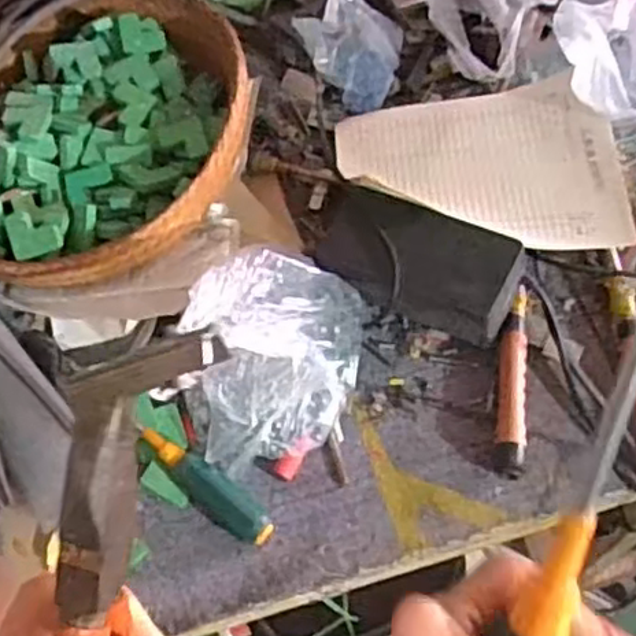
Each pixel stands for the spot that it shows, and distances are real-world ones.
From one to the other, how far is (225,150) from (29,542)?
0.357 m

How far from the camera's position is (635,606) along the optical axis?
0.860 metres

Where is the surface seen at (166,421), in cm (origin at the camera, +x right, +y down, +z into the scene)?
(-12.8, 8.7, 73.2)

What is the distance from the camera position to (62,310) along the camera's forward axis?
76.9cm

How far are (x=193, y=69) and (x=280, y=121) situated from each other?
0.100m

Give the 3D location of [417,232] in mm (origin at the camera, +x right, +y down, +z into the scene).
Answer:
(84, -72, 738)

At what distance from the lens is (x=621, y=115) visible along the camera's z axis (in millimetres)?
767

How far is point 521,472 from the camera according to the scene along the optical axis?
2.324 feet

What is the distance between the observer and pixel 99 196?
29.89 inches

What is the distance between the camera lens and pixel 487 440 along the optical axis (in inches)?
28.42

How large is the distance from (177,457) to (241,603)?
124 millimetres

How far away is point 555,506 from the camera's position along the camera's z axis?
0.708 meters

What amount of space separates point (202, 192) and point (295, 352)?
0.163 metres

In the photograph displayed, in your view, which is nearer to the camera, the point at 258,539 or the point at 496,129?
the point at 258,539

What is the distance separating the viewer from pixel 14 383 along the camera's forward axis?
0.700 meters

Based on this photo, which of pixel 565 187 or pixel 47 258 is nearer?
pixel 47 258

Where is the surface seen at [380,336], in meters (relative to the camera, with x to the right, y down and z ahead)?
(0.056, 0.017, 0.781)

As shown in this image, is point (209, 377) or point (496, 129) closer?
point (209, 377)

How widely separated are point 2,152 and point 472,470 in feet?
1.585

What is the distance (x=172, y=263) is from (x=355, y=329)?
175 millimetres

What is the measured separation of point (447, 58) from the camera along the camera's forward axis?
0.915m
